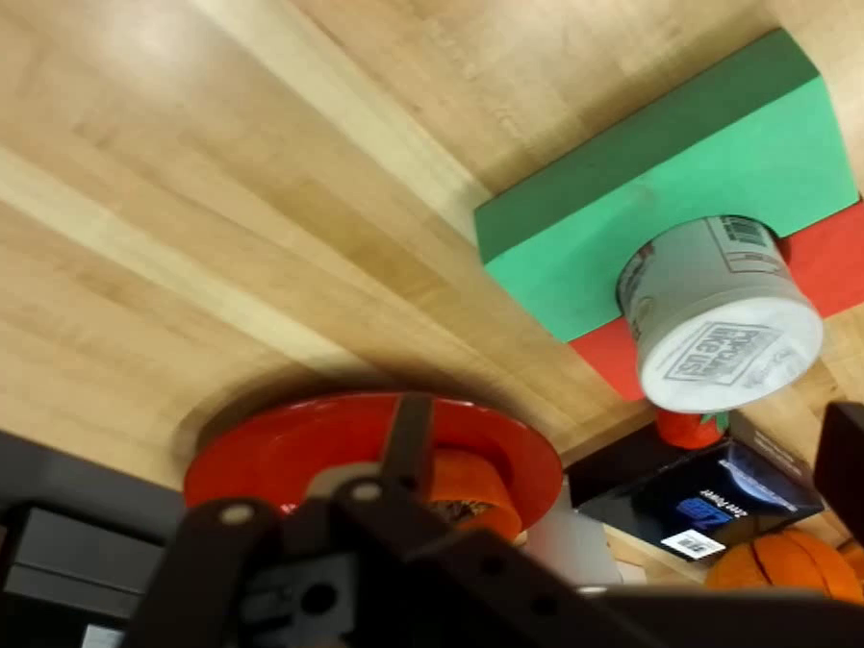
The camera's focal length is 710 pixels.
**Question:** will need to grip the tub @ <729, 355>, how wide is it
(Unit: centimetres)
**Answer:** Approximately 7.2 centimetres

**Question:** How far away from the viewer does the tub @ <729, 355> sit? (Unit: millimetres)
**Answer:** Approximately 304 millimetres

